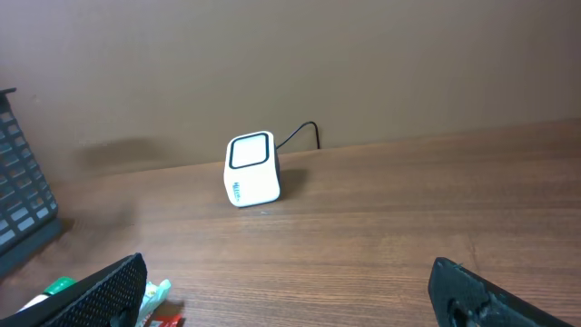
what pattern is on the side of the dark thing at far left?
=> grid of squarish openings
dist pixel (329, 126) to the scanner at (251, 170) (mm)?
=> 214mm
Pixel (539, 292) and the scanner at (251, 170): which of them is farther from the lens?
=> the scanner at (251, 170)
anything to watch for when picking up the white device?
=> don't snag its black cable
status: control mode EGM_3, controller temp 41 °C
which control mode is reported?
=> The control mode is EGM_3.
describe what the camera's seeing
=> A white boxy device stands on a brown tabletop against a plain wall, with a dark container at the left and a few partly visible items at the lower left.
In this picture, how far from the camera is pixel (118, 14) (mm)?
=> 604mm
How far from the camera would you say pixel (115, 56) is (mm)?
=> 652mm
